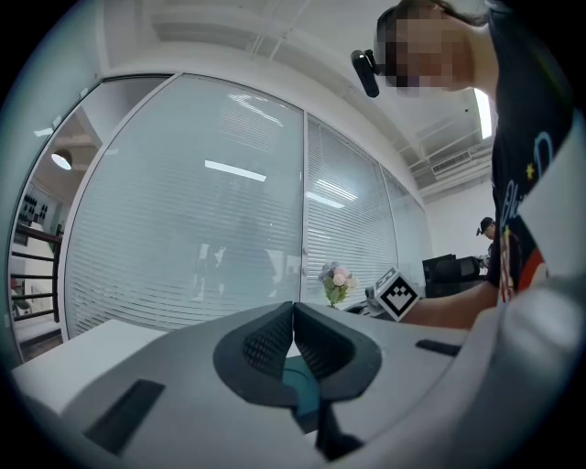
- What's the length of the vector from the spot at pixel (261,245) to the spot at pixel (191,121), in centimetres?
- 77.9 centimetres
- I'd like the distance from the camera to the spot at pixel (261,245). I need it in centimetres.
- 58.0 centimetres
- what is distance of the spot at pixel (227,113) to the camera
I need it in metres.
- 0.628 metres
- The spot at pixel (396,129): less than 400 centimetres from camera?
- Yes
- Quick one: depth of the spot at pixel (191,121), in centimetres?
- 51.8 centimetres
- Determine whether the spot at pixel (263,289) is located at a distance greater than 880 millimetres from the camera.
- No
